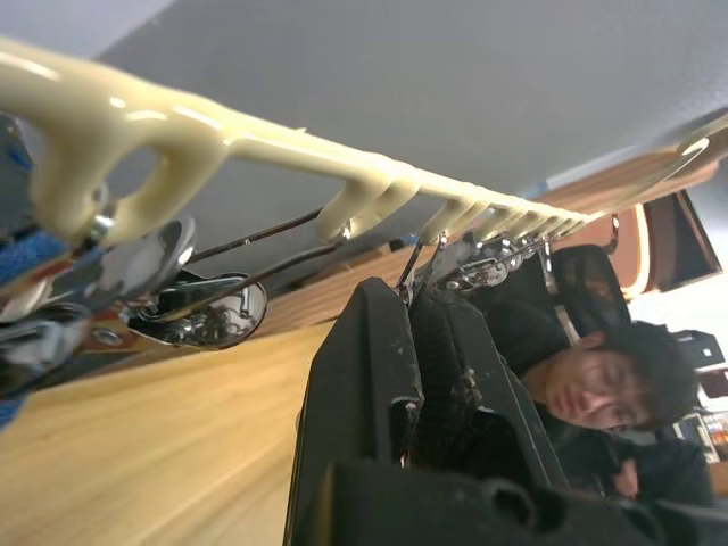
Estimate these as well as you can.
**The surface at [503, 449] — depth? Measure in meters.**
0.062 meters

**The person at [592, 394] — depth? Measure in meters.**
0.777 meters

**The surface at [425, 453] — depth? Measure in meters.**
0.070 meters

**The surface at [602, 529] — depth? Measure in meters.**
0.048 meters

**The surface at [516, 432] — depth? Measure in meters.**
0.061 meters

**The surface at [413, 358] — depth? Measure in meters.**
0.068 meters

